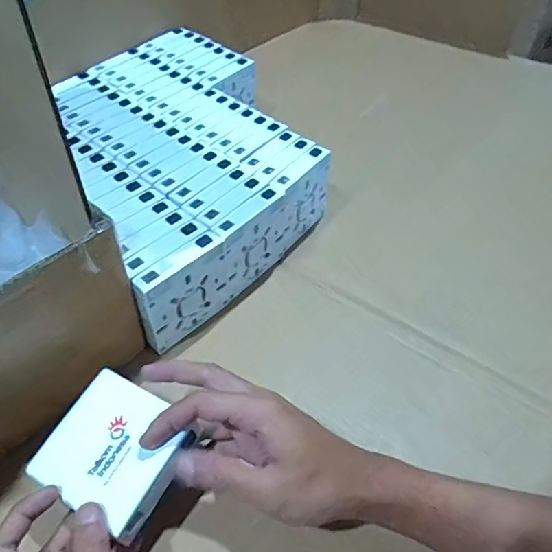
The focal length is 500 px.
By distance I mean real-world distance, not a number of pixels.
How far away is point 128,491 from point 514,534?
0.23 metres

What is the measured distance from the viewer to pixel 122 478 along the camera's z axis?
0.32m

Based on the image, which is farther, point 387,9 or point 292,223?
point 387,9

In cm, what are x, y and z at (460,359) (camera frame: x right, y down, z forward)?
(16.6, 7.5, 45.6)

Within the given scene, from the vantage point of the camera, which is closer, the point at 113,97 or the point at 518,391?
the point at 518,391

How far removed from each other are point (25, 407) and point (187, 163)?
279 millimetres

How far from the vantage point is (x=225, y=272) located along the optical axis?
47.0 centimetres

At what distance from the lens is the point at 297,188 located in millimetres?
515

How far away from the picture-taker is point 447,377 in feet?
1.47

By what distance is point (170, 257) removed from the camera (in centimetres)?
42.3

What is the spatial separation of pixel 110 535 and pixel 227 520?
8.7 centimetres

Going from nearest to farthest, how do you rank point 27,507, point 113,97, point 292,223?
point 27,507 → point 292,223 → point 113,97

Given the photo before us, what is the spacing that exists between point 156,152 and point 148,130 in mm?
44

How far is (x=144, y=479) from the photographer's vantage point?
0.32 m

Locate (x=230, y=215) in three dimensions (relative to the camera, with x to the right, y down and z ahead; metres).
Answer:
(-0.042, -0.055, 0.460)

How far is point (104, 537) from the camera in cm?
29.2

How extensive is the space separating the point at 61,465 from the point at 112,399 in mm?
53

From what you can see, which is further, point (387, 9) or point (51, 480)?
point (387, 9)

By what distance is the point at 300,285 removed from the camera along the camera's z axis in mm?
518

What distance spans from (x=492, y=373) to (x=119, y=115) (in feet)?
1.55

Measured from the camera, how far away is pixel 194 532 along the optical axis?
1.150 ft

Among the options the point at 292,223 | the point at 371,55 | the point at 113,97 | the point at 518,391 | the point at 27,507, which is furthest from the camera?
the point at 371,55

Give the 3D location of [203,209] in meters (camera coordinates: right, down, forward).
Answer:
(-0.067, -0.062, 0.465)
